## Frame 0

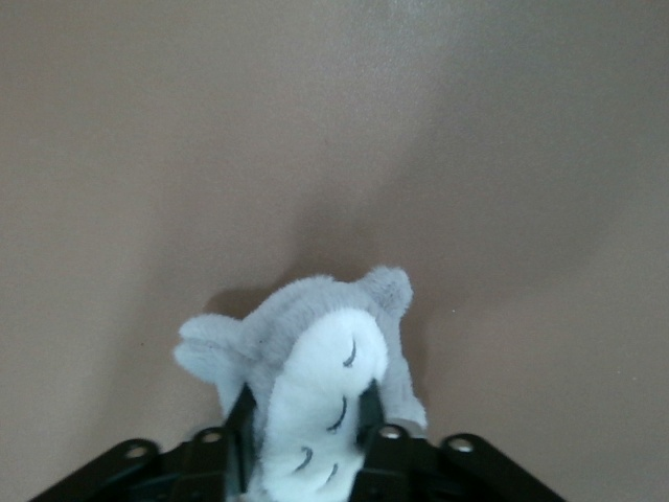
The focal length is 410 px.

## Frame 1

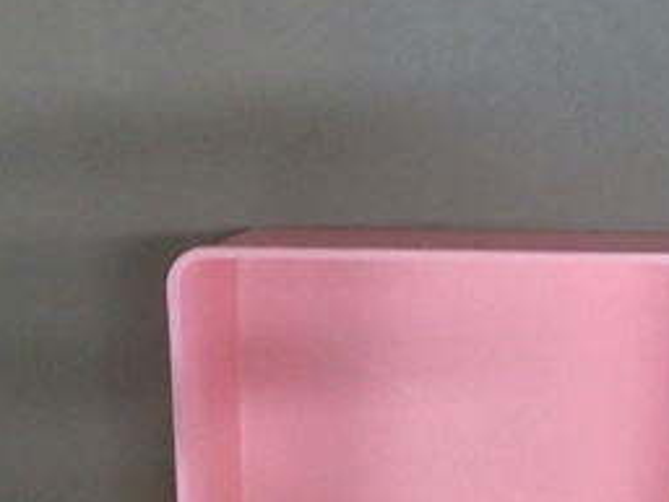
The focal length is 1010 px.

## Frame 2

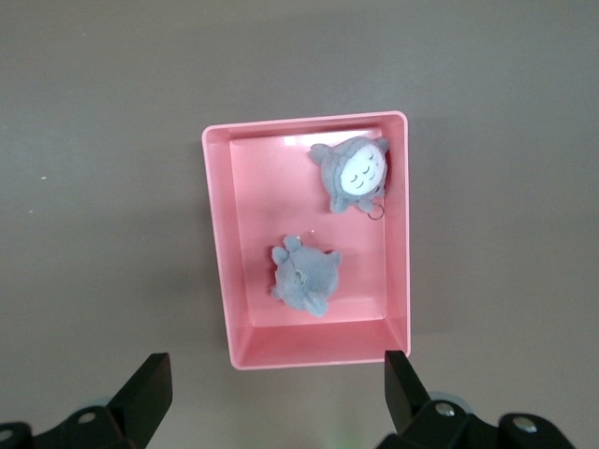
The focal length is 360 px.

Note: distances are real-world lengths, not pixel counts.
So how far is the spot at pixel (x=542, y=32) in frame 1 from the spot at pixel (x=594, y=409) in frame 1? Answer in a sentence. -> The real-world distance between the spot at pixel (x=542, y=32) in frame 1 and the spot at pixel (x=594, y=409) in frame 1 is approximately 0.179 m.
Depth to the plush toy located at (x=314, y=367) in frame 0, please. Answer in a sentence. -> Looking through the camera, the plush toy located at (x=314, y=367) in frame 0 is about 0.135 m away.
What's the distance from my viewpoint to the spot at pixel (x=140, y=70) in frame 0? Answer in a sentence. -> The camera sees the spot at pixel (x=140, y=70) in frame 0 at a depth of 0.192 m.
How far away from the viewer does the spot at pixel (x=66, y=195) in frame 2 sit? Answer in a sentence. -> The camera sees the spot at pixel (x=66, y=195) in frame 2 at a depth of 0.541 m.
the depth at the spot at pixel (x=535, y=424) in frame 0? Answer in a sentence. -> The spot at pixel (x=535, y=424) in frame 0 appears at a camera distance of 0.204 m.
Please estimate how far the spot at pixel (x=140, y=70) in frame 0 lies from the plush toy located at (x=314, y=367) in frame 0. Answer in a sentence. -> In the real scene, the spot at pixel (x=140, y=70) in frame 0 and the plush toy located at (x=314, y=367) in frame 0 are separated by 0.162 m, point to point.
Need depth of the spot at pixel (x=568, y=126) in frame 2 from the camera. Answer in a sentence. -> The spot at pixel (x=568, y=126) in frame 2 has a depth from the camera of 0.507 m.
